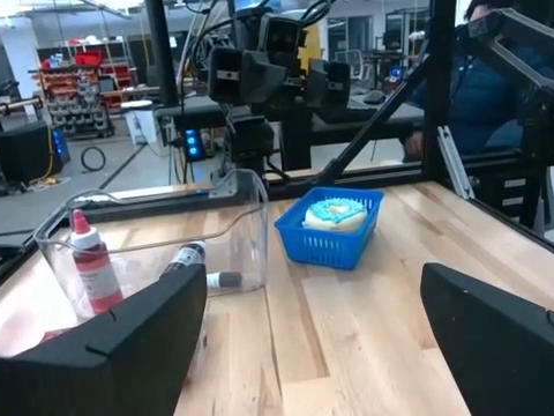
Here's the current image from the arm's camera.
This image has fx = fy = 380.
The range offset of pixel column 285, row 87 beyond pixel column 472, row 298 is 40.5 centimeters.
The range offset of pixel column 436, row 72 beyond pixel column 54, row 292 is 18.3 centimeters.
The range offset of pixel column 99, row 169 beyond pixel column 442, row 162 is 342.9 centimeters.
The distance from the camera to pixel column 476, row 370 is 8.1 centimeters.
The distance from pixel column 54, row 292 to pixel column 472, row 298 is 52.4 centimeters.
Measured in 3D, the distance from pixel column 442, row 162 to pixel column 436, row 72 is 16.6 centimeters.
